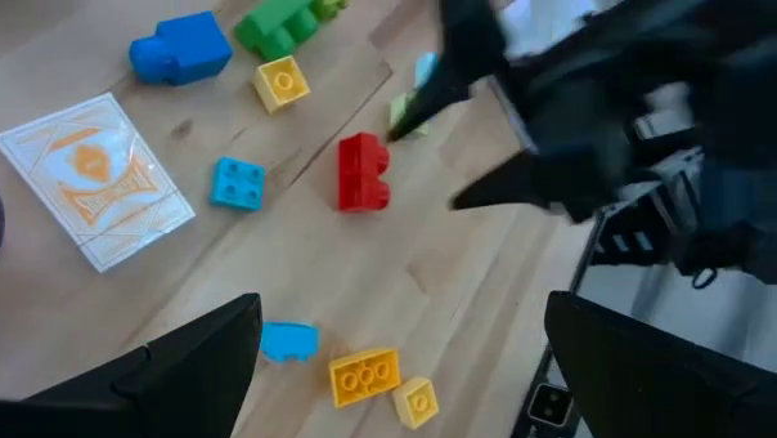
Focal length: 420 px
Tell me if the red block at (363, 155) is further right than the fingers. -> No.
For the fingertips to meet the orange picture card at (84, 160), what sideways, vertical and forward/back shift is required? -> Left: 0.179 m, up: 0.014 m and forward: 0.147 m.
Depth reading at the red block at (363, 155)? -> ~0.343 m.
